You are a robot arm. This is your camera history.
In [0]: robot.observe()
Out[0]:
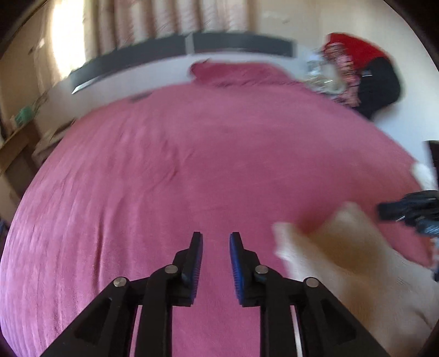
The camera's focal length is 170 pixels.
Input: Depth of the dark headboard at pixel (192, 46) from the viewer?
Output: 84.3 centimeters
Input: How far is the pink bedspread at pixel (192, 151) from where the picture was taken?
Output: 32.9 centimeters
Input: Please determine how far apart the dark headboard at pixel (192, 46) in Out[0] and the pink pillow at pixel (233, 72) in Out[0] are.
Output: 38.5 centimeters
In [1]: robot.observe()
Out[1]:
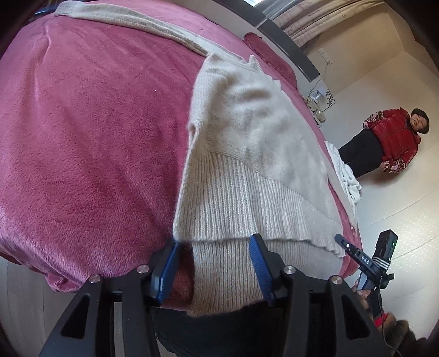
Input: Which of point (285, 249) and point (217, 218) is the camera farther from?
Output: point (285, 249)
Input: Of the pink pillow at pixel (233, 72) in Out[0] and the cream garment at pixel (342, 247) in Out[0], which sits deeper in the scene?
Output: the pink pillow
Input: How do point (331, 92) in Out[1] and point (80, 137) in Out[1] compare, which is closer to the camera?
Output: point (80, 137) in Out[1]
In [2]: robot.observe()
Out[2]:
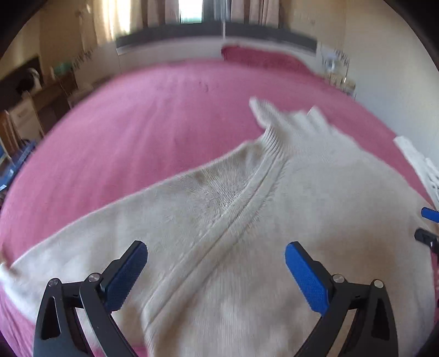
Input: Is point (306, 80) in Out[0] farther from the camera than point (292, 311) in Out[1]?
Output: yes
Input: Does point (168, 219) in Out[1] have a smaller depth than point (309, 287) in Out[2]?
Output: no
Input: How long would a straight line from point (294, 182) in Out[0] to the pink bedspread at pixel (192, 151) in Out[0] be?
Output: 19.9 centimeters
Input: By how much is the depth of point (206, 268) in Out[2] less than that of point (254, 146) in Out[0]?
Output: 22.2 centimeters
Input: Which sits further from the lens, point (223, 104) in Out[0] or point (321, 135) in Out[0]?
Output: point (223, 104) in Out[0]
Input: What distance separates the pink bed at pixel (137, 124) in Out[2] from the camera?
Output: 25.2 centimeters
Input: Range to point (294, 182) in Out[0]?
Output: 25.2 centimeters
